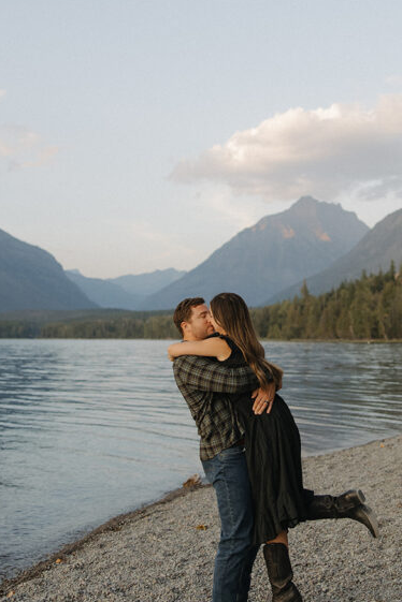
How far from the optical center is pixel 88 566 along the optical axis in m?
11.0

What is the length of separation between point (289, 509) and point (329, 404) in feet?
117

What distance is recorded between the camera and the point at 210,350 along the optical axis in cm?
659

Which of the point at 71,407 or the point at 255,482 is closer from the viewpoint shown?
the point at 255,482

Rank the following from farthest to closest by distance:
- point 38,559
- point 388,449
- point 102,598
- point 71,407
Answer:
point 71,407 > point 388,449 > point 38,559 > point 102,598

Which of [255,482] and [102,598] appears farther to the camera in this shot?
[102,598]

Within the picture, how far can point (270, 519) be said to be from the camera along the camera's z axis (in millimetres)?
6657

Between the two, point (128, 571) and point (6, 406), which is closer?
point (128, 571)

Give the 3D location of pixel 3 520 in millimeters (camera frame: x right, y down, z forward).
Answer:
(-4770, 5399, 16503)

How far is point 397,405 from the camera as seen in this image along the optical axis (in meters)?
38.9

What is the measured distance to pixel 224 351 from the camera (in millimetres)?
6567

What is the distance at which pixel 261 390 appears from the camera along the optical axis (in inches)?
262

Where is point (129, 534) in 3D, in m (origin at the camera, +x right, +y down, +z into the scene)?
(-1.38, 4.61, 13.10)

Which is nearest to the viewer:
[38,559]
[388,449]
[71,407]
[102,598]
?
[102,598]

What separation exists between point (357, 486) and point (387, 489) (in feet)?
3.62

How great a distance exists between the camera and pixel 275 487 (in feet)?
21.8

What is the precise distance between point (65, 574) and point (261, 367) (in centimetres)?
624

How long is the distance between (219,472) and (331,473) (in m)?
12.0

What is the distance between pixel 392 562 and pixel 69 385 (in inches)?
2181

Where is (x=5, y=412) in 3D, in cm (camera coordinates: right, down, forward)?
(-1222, 713, 4256)

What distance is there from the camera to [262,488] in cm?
663

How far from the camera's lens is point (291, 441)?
670cm

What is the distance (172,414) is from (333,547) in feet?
94.7
